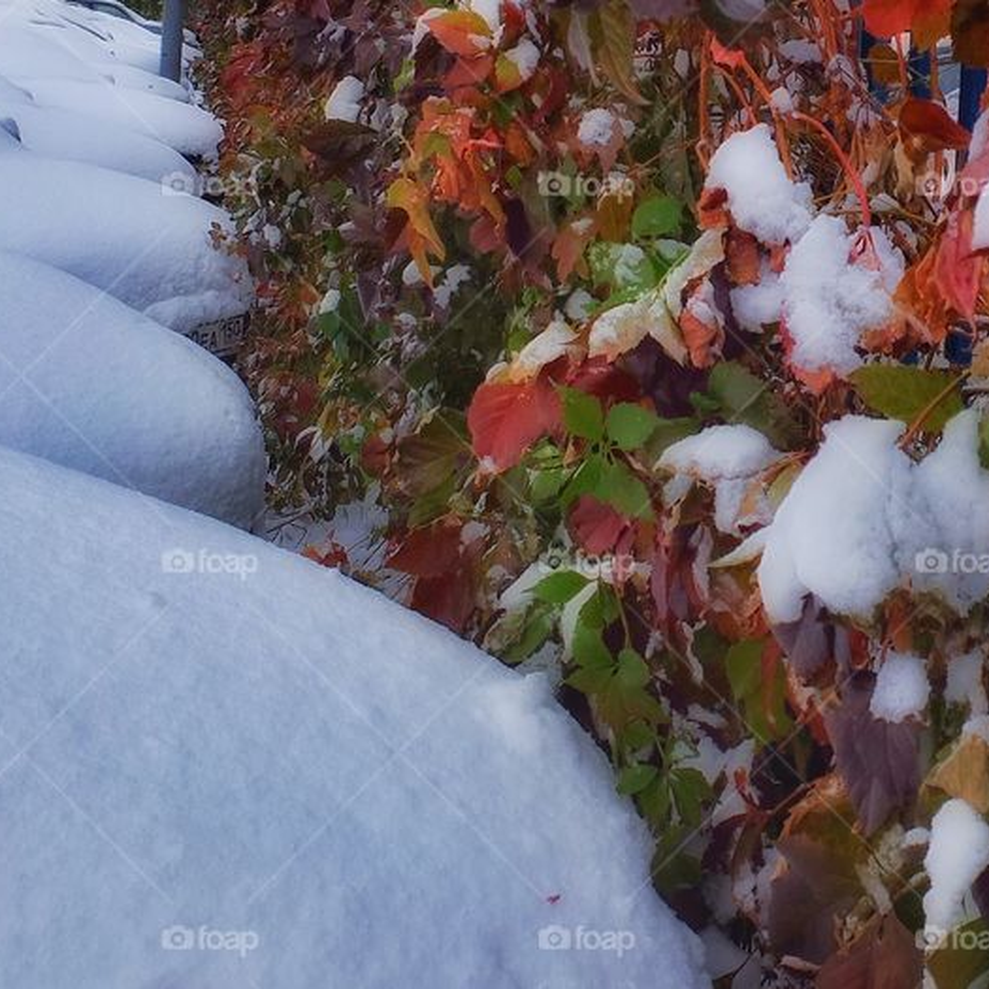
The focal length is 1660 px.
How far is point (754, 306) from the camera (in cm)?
97.0
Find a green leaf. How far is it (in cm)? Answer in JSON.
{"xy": [908, 392], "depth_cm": 83.5}
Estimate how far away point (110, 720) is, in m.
0.962
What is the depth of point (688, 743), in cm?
116.3
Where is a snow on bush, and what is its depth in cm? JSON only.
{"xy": [884, 522], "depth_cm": 80.2}
